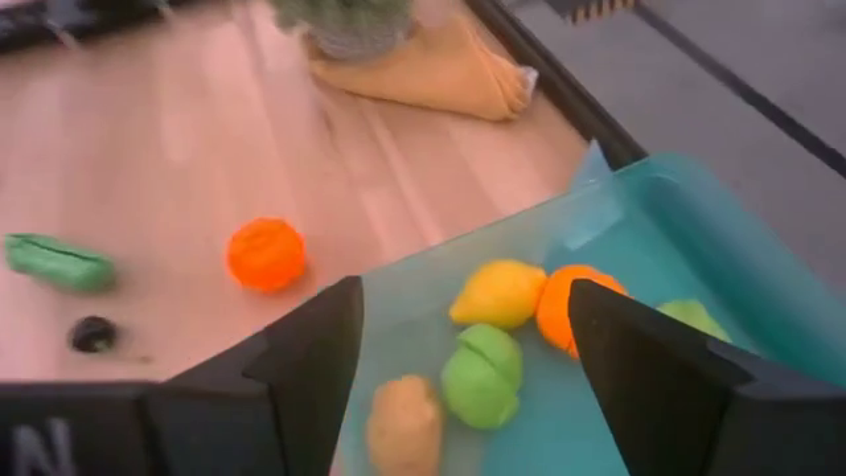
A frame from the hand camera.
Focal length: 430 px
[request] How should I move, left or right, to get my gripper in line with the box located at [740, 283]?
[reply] Right, as far as I can tell.
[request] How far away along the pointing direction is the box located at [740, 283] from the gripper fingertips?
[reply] 5 inches from the fingertips.
